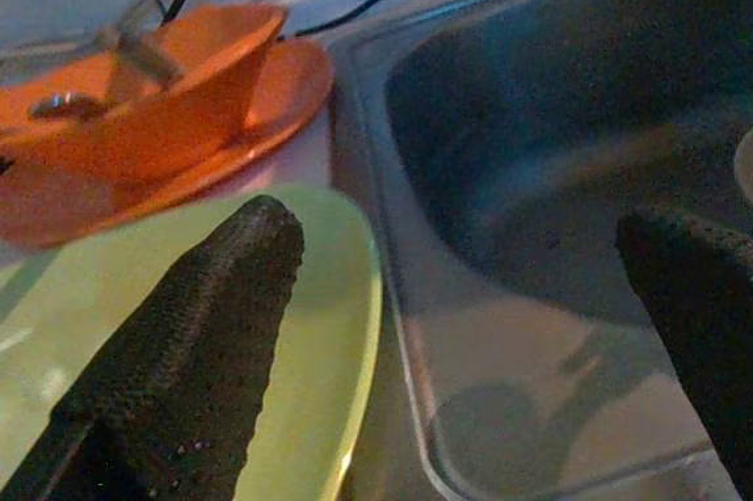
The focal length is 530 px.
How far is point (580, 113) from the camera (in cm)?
46.3
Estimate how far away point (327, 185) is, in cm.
26.3
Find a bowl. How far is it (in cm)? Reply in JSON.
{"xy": [155, 133], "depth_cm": 26.0}
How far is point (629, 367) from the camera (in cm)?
14.3
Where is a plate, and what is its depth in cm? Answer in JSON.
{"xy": [68, 297], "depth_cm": 23.5}
